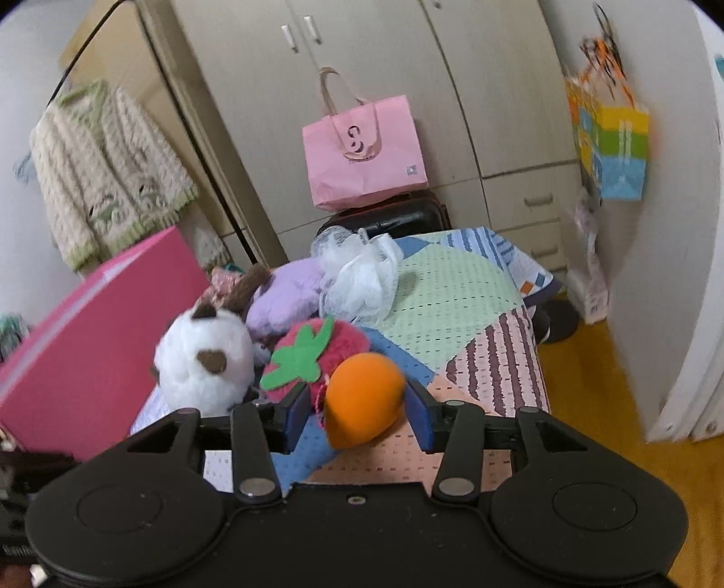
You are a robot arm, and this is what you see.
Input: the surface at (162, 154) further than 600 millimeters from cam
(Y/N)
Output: Y.
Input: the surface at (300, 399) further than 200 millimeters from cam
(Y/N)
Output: N.
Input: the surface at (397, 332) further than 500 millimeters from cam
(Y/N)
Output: N.
